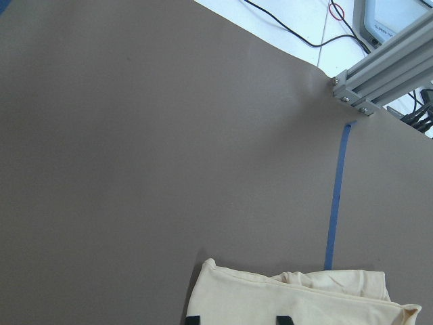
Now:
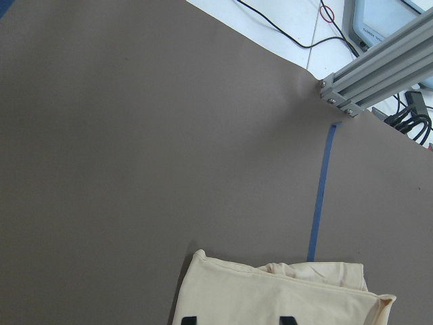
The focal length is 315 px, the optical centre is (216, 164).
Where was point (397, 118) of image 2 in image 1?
[414, 117]
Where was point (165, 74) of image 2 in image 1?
[170, 74]
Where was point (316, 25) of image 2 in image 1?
[326, 23]
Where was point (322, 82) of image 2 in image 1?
[334, 79]
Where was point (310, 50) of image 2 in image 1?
[320, 49]
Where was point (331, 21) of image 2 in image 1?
[341, 19]
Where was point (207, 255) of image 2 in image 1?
[217, 264]
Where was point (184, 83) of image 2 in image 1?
[190, 83]
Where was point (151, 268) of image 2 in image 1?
[157, 279]
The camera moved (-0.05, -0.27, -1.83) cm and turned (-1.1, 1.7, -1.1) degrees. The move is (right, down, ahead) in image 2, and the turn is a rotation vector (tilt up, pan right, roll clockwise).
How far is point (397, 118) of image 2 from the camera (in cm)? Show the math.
Same point in image 1: (414, 117)
Lens distortion: small
Corrected for the turn = (414, 117) rotated by (1.1, -1.7, 1.1) degrees = (403, 115)
Disparity in x = 403 - 397 = 6 px, too small to triangulate
Depth by eye: about 59.0 cm
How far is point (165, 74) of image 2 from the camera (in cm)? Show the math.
Same point in image 1: (170, 74)
Lens distortion: small
Corrected for the turn = (170, 74) rotated by (1.1, -1.7, 1.1) degrees = (162, 66)
Disparity in y = 66 - 74 = -8 px, too small to triangulate
Depth by eye: about 35.2 cm
